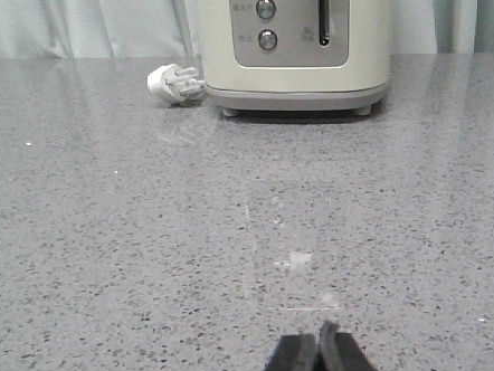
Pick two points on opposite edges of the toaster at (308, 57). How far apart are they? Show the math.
Physical size ≈ 14.1 cm
Edges: (202, 57), (389, 57)
Size in pixels = 389 − 202 = 187 px
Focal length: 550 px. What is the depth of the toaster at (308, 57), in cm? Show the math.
Distance from the camera = focal length × physical size ÷ size in pixels = 550 × 14.1 ÷ 187 = 41.5 cm
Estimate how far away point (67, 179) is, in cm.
34.8
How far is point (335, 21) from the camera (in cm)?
38.5
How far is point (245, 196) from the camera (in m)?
0.321
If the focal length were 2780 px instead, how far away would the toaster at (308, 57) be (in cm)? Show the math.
Distance from the camera = focal length × physical size ÷ size in pixels = 2780 × 14.1 ÷ 187 = 209.6 cm
